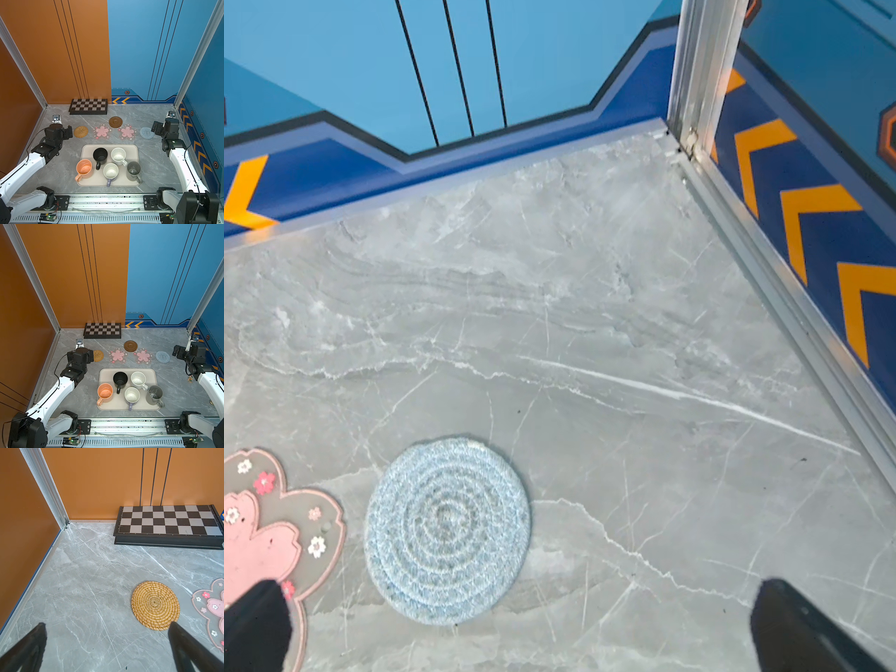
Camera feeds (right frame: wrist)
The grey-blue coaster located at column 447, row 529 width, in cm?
10.8 cm
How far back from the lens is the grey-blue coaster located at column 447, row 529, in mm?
301 mm
